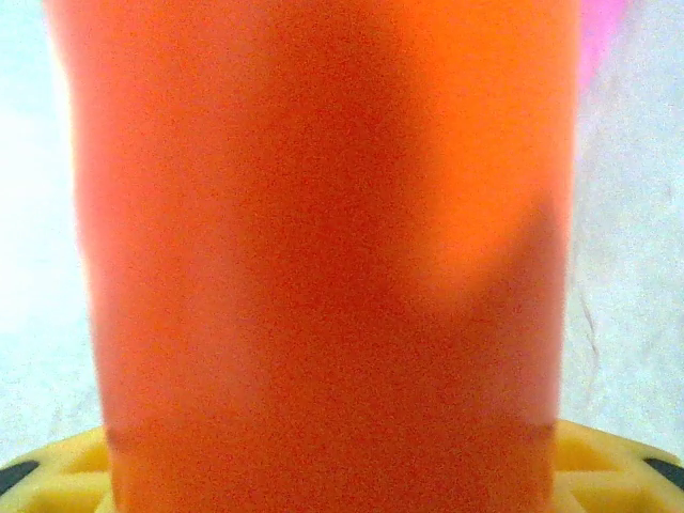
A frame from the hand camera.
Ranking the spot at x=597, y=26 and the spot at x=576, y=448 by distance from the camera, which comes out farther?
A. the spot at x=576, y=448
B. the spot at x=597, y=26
B

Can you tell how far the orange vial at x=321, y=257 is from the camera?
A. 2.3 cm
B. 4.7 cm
B

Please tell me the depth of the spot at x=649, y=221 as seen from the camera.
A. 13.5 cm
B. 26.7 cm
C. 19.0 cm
A

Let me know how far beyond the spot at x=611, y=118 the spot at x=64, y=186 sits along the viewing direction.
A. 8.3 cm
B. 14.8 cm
B

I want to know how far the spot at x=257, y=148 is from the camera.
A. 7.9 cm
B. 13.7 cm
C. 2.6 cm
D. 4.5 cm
D

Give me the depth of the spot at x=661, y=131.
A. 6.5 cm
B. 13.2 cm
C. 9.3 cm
B

